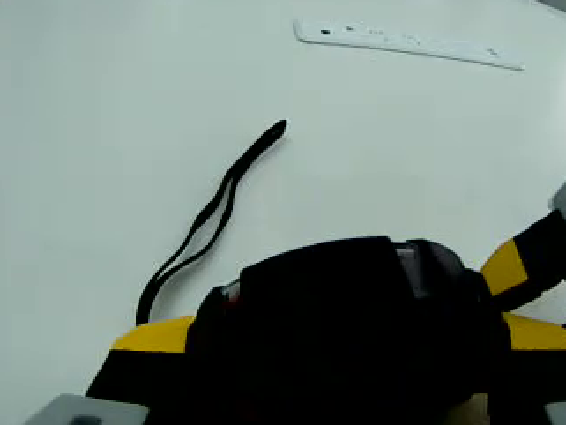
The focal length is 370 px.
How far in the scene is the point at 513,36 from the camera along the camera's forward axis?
47.2cm

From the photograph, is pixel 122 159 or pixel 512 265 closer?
pixel 512 265

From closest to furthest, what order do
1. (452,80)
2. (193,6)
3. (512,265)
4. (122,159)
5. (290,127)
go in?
(512,265) → (122,159) → (290,127) → (452,80) → (193,6)

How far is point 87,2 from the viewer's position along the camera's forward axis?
348mm

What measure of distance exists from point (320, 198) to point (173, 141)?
94 mm

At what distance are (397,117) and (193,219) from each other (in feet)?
0.549

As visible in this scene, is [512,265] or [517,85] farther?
[517,85]

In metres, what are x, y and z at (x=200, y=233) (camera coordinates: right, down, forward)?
(-0.040, 0.011, 0.175)

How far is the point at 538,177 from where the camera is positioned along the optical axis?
23.2 cm

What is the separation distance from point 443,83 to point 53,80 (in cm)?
34.3

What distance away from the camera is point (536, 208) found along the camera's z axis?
209 millimetres

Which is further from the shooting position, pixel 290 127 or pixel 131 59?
pixel 131 59

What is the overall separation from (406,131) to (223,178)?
5.39 inches

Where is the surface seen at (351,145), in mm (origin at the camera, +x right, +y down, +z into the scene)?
(43, -42, 230)

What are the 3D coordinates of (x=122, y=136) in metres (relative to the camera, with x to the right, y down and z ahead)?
(-0.101, -0.042, 0.213)

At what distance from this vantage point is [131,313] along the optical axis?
146 millimetres

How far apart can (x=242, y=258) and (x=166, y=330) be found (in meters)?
0.075

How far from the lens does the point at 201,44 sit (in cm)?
29.7

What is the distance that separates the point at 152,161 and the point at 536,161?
28.1 cm

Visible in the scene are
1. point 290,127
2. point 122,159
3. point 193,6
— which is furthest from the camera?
point 193,6

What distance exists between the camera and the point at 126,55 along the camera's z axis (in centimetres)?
27.3

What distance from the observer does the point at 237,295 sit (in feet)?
0.292

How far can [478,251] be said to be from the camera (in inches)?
7.21
